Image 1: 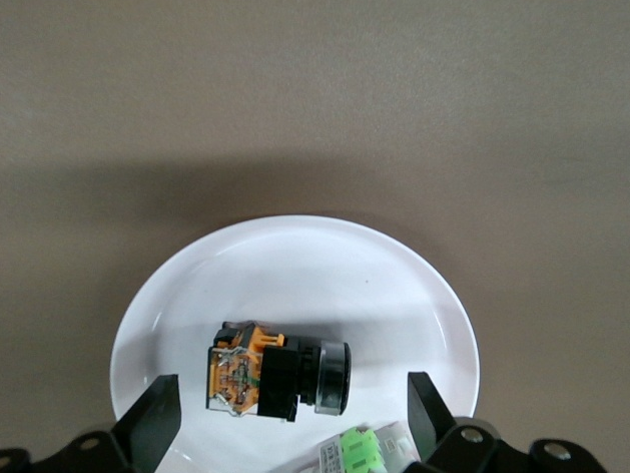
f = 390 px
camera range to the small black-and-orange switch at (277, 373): 18.0 centimeters
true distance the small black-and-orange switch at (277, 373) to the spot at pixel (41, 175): 14.5 centimeters
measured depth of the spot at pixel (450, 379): 20.6 centimeters
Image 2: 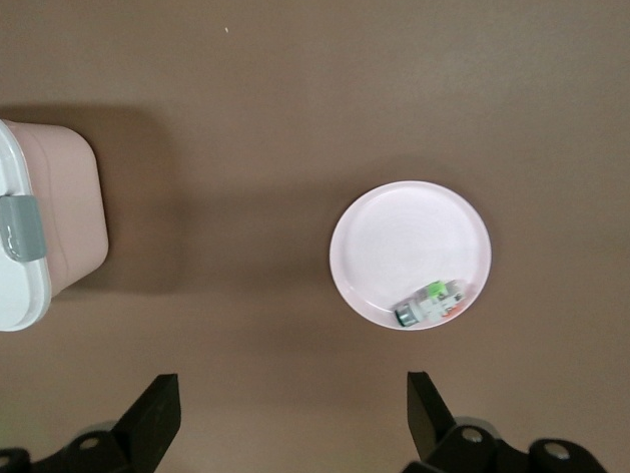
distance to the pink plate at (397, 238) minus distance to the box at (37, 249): 8.0 centimeters
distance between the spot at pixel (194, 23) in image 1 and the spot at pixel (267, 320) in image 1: 14.3 centimeters
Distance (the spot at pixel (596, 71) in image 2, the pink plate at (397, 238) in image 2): 26.3 centimeters
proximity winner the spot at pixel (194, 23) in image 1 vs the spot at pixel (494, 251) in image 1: The spot at pixel (194, 23) in image 1
